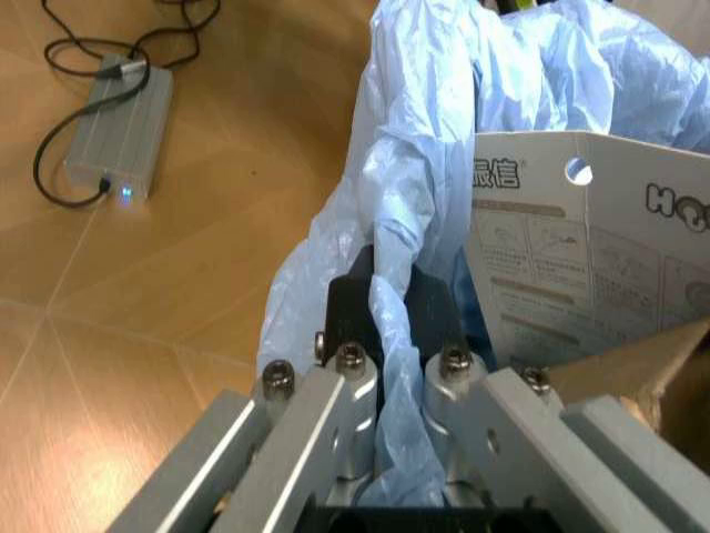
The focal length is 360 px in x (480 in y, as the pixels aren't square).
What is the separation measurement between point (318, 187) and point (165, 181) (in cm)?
33.6

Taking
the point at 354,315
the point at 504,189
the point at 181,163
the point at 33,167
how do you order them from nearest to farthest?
the point at 354,315 → the point at 504,189 → the point at 33,167 → the point at 181,163

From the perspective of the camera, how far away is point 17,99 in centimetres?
70.0

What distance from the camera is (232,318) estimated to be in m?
0.675

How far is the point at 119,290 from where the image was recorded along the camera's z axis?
24.64 inches

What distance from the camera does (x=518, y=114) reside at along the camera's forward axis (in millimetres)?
128

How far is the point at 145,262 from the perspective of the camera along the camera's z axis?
2.166 ft

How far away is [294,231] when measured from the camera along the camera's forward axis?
799 millimetres

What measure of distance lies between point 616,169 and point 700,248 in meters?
0.029

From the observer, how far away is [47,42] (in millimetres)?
776

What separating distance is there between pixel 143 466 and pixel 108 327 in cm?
18.8

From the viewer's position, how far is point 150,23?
90.2cm

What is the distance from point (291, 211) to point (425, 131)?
73.8 cm

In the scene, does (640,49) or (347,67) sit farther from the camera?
(347,67)

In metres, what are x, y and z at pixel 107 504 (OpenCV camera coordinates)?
(-0.351, 0.253, 0.507)

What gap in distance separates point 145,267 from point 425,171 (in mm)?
681

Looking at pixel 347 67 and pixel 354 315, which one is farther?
pixel 347 67

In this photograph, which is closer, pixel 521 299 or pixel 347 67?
pixel 521 299

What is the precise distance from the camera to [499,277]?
15.2 centimetres

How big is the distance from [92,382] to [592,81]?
2.237 ft

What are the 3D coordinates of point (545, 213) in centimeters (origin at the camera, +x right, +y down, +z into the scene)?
(7.0, -1.5, 12.8)

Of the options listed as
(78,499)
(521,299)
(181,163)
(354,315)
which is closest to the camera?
(354,315)

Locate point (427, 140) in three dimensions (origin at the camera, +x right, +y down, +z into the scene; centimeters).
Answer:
(2.2, -2.8, 10.5)
